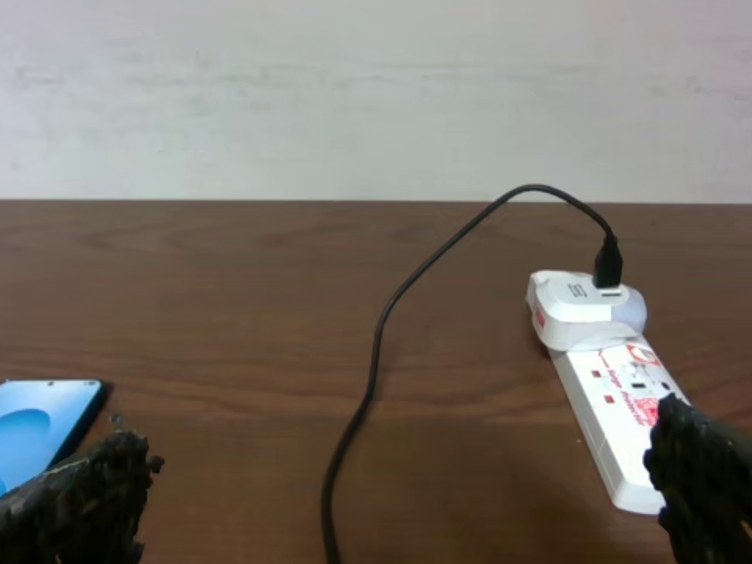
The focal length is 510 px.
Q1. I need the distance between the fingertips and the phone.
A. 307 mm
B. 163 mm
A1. A

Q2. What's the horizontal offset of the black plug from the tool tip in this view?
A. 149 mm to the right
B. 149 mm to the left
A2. A

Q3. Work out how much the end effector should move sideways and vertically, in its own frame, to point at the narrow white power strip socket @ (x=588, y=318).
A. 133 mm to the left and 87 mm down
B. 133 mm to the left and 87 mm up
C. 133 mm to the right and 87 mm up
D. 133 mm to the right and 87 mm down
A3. D

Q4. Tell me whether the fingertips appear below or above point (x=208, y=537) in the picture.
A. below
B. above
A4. B

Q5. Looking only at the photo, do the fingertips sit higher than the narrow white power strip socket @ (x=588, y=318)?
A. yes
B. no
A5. B

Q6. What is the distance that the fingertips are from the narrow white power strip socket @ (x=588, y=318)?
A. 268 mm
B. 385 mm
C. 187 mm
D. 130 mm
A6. A

